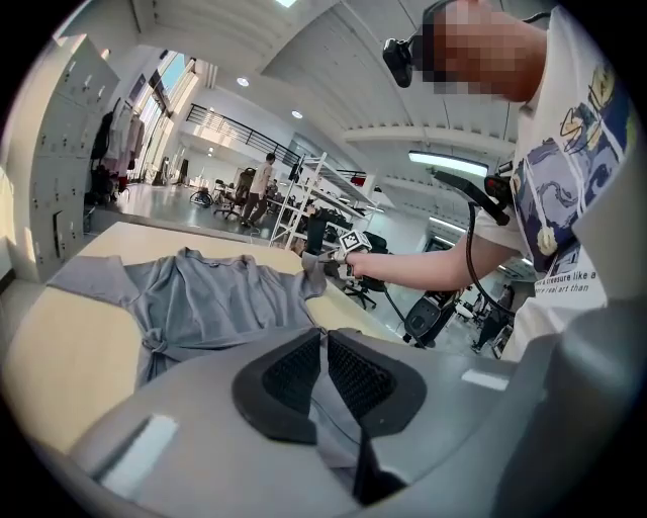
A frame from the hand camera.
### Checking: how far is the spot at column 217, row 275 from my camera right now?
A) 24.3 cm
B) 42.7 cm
B) 42.7 cm

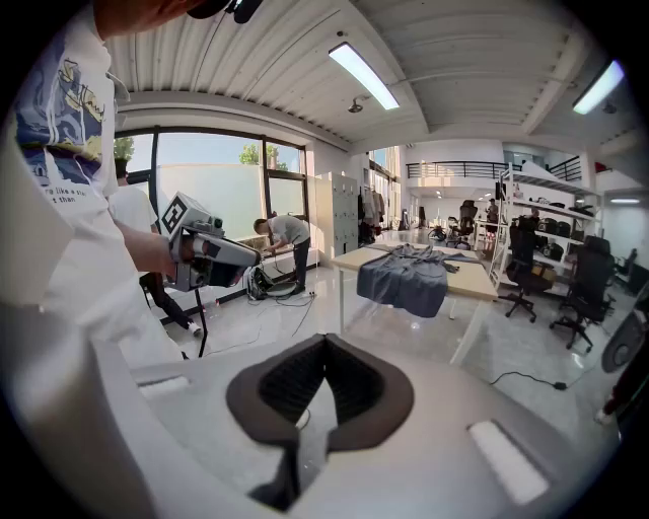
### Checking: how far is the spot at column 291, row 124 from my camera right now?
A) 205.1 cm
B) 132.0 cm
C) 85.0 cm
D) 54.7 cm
A) 205.1 cm

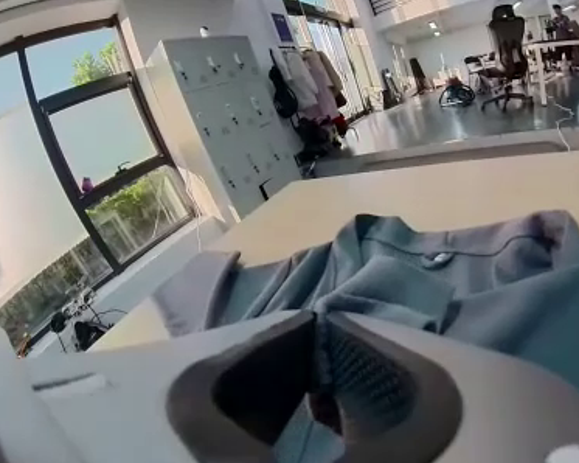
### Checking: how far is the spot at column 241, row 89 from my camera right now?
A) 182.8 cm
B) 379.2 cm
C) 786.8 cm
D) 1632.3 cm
A) 182.8 cm

